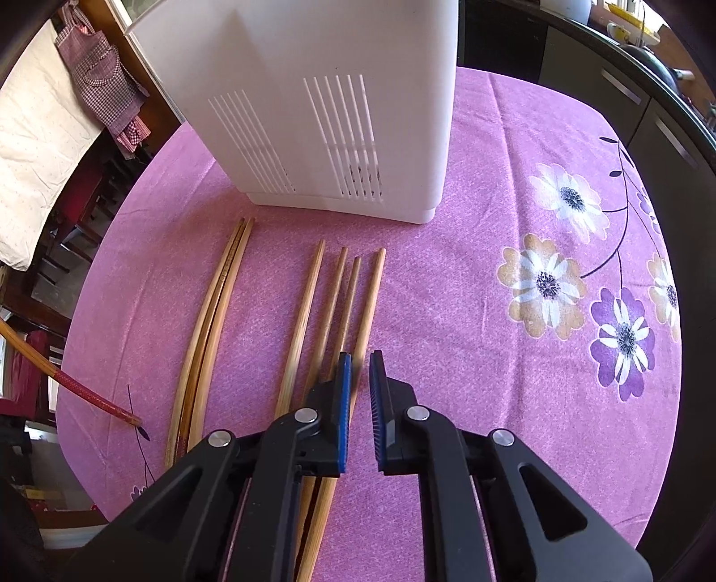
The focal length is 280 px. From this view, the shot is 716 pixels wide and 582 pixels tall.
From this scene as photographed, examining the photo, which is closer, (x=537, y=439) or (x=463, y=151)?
(x=537, y=439)

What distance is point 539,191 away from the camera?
0.155 meters

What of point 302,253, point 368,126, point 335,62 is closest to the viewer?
point 335,62

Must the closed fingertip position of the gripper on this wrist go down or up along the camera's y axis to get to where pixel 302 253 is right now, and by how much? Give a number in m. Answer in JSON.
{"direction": "up", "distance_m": 0.062}

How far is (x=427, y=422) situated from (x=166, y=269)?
213 mm

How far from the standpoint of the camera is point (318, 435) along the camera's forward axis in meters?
0.076

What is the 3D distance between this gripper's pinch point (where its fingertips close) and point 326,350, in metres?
0.021

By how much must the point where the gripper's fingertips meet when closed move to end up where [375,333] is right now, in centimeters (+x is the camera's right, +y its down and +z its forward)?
(0.9, -1.7, 1.0)

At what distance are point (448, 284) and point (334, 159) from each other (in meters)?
0.087

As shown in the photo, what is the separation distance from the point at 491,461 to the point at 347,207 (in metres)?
0.147

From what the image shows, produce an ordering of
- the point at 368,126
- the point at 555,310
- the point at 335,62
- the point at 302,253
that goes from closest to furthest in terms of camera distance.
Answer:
the point at 335,62, the point at 368,126, the point at 555,310, the point at 302,253

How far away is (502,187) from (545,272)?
6.7 cm

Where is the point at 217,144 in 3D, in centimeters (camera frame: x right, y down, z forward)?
(-7.9, -8.6, 12.6)

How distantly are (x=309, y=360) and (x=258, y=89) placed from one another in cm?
13.2

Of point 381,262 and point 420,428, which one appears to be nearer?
point 420,428

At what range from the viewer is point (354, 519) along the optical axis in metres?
0.105

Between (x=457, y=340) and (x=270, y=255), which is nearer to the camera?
(x=457, y=340)

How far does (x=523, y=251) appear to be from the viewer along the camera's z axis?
0.464ft

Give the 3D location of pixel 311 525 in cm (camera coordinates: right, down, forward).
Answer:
(-2.2, 11.7, 10.3)

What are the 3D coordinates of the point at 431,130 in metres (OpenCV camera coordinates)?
(0.030, -0.064, 0.091)

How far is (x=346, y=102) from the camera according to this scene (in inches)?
3.43

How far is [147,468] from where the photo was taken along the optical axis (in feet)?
0.411

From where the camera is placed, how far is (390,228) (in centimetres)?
16.1

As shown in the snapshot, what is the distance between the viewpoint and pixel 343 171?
129 mm

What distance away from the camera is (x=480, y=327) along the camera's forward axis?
0.131 m

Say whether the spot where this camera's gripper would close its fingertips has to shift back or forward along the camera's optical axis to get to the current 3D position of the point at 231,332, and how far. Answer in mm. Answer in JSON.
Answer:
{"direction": "forward", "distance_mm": 24}

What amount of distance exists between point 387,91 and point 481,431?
0.495ft
